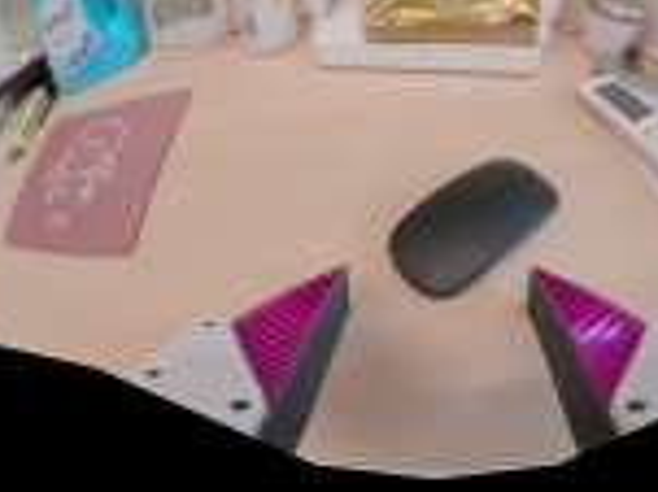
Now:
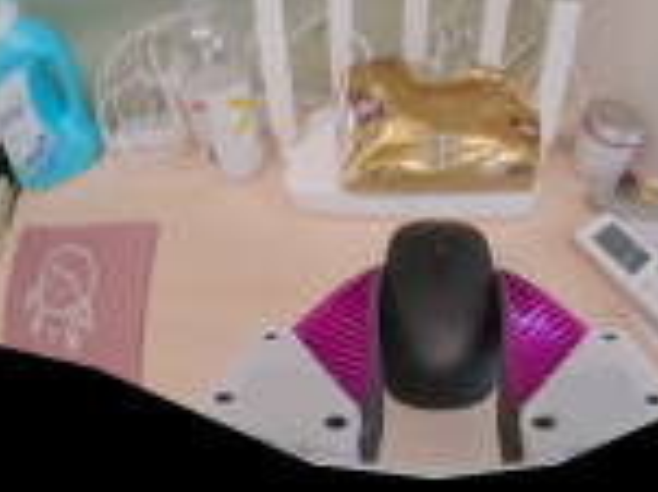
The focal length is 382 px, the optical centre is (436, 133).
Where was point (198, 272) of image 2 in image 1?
[225, 117]
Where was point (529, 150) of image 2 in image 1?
[530, 2]
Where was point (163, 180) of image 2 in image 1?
[202, 61]
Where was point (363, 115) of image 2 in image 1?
out of view
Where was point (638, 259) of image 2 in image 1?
[641, 112]
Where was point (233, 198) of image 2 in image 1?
[265, 64]
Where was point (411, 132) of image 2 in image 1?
out of view
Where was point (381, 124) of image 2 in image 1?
out of view
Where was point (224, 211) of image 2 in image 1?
[256, 74]
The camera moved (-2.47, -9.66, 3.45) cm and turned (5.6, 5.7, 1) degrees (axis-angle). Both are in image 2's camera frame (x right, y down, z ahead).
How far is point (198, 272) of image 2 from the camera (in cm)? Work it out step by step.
In image 1: (225, 117)
Lens distortion: too large to triangulate
Depth ≈ 25.6 cm
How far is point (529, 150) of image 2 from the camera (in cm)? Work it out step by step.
In image 1: (530, 2)
Lens distortion: too large to triangulate
Depth ≈ 29.1 cm
